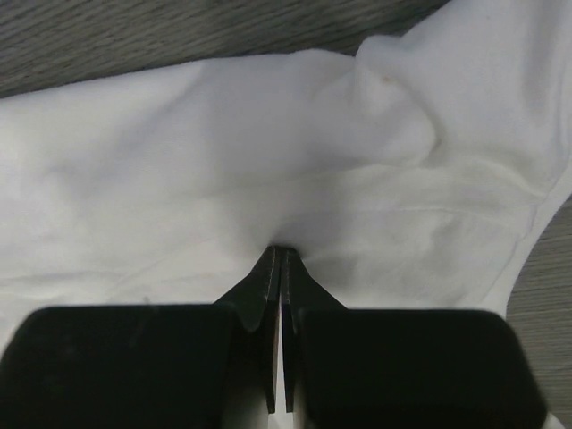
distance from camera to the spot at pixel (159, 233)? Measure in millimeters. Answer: 151 mm
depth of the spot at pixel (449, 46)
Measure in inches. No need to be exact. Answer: 4 in
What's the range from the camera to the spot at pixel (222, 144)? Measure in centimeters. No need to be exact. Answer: 13 cm
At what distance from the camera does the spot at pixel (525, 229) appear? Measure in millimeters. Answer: 122 mm
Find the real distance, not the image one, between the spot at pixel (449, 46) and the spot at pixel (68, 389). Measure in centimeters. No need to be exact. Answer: 11 cm
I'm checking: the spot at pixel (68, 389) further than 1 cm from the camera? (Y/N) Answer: Y
